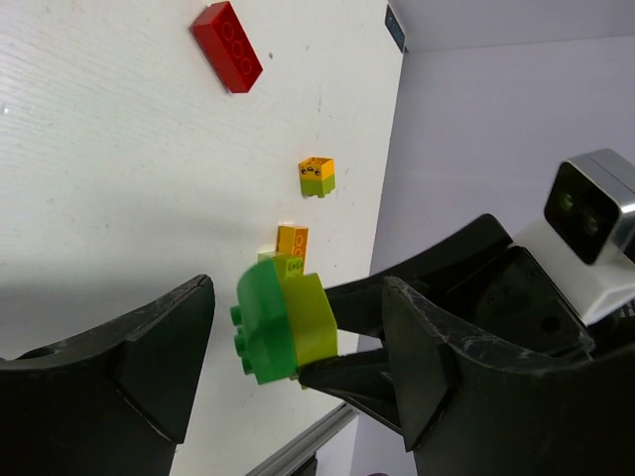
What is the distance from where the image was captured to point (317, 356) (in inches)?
6.73

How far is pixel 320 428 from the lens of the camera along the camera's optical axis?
65.4 cm

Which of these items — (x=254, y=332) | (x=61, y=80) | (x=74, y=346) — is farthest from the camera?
(x=61, y=80)

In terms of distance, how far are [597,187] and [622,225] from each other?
19 mm

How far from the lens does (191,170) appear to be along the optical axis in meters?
0.329

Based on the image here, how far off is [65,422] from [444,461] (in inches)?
2.84

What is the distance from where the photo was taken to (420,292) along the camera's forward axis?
210mm

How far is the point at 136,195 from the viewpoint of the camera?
0.287 metres

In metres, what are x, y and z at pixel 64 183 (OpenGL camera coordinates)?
(-0.153, 0.036, -0.241)

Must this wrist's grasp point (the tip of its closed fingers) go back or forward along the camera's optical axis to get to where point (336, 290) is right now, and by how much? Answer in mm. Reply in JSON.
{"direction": "forward", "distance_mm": 52}

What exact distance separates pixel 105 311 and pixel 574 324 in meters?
0.285

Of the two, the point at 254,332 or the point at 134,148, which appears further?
the point at 134,148

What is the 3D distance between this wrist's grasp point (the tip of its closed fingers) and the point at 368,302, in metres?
0.071

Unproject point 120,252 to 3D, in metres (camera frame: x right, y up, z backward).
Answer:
(-0.138, -0.008, -0.282)

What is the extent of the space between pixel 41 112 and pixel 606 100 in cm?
76.7

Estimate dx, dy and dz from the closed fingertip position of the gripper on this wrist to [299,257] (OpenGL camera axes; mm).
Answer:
(-7, -1, -288)

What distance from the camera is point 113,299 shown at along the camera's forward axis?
0.930 ft

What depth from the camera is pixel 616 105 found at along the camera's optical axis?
0.617 meters

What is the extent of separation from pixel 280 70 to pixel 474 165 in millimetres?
454

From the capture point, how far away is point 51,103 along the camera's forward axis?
22.7cm

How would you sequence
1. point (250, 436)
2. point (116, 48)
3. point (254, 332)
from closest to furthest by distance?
point (254, 332) < point (116, 48) < point (250, 436)

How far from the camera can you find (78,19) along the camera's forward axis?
0.233m

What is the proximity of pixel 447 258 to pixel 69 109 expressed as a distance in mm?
241

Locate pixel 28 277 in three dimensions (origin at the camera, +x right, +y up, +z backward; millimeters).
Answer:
(-169, -21, -231)

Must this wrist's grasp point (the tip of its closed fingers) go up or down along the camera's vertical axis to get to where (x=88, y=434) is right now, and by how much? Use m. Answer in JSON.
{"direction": "down", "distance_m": 0.018}

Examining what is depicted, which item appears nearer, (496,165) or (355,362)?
(355,362)

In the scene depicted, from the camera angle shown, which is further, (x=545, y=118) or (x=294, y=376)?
(x=545, y=118)
